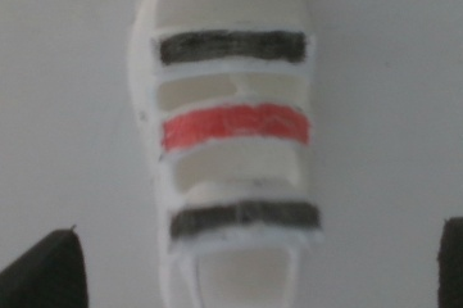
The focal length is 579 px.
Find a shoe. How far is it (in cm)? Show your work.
Location: (232, 144)
Edge pixels: (147, 149), (310, 143)
Span in the image = √((310 - 147)² + (149 - 143)²) = 163 px
Real span ≈ 4.5 cm
Depth = focal length × real span / span in the image = 579 × 4.5 / 163 = 16.0 cm
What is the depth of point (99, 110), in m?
0.19
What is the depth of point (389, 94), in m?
0.20
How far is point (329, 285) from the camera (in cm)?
21.8
